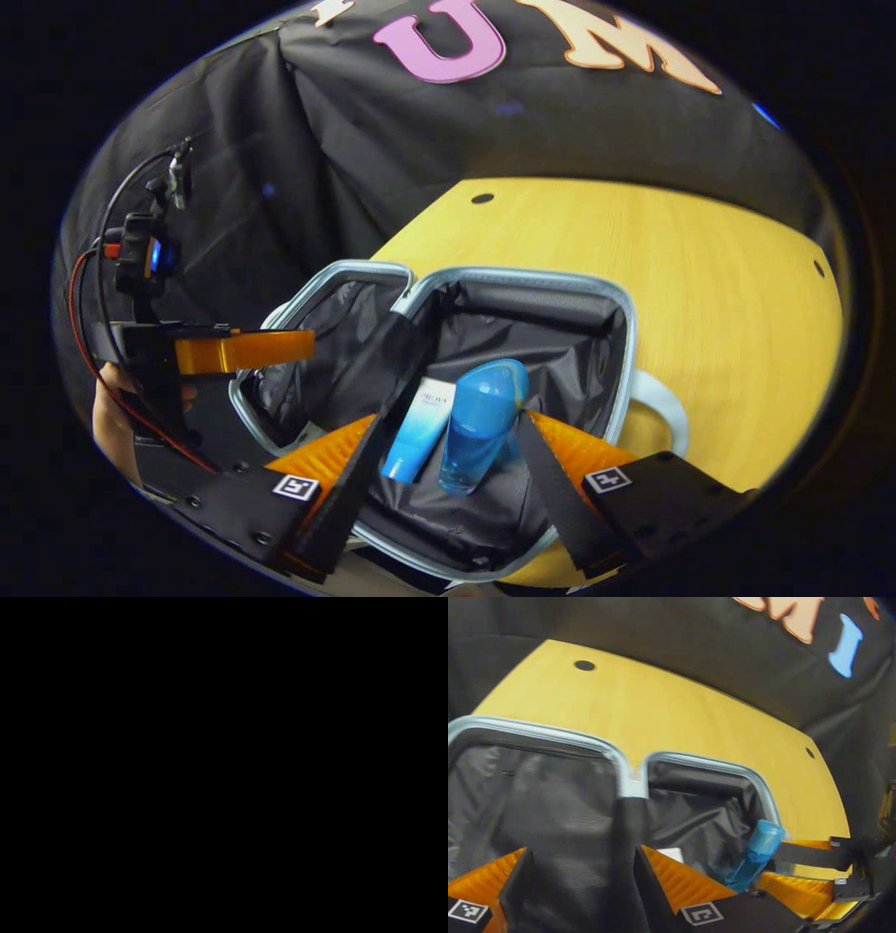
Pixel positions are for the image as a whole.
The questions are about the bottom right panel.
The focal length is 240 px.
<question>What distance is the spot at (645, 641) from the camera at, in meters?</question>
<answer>about 0.558 m</answer>
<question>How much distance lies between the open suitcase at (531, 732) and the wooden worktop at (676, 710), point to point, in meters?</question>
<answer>about 0.362 m</answer>
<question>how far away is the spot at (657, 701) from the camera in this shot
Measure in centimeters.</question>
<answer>about 51.5 cm</answer>
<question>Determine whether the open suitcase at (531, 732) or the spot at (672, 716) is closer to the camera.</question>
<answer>the open suitcase at (531, 732)</answer>
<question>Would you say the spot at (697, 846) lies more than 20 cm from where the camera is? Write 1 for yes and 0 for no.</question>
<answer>1</answer>
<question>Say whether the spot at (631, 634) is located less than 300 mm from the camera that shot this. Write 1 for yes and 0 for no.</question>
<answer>0</answer>
